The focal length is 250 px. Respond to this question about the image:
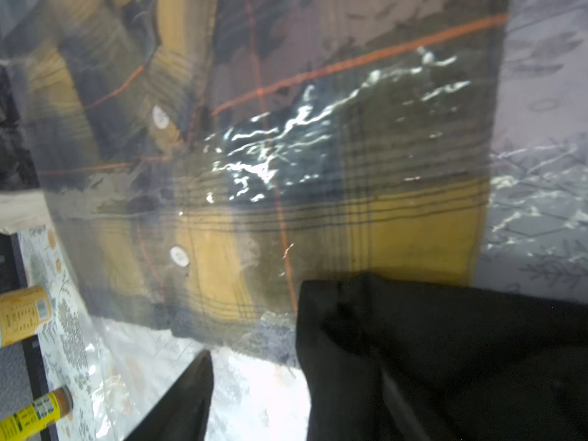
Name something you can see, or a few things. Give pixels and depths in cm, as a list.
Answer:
- yellow bottle (26, 416): 35.6 cm
- plaid yellow shirt (312, 190): 9.5 cm
- yellow canister (17, 320): 35.6 cm

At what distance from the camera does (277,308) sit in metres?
0.123

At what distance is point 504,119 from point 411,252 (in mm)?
62

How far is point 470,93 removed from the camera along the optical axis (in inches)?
2.92

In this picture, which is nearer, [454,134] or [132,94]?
[454,134]

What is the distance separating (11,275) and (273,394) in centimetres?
60.7

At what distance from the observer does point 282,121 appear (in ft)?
0.297

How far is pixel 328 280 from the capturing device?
0.339 ft

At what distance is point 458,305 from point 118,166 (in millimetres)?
187

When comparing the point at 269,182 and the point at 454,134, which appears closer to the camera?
the point at 454,134

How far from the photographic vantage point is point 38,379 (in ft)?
1.512

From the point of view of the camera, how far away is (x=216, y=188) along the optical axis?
4.46 inches

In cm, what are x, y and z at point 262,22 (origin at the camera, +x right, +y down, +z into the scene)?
(-1.1, -6.5, 8.7)

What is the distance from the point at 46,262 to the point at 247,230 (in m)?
0.473

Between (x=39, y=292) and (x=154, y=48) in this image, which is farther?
(x=39, y=292)

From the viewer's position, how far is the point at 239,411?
0.201m

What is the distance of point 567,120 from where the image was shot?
0.091 meters

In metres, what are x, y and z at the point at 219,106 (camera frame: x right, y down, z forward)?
(-0.031, -0.044, 0.102)
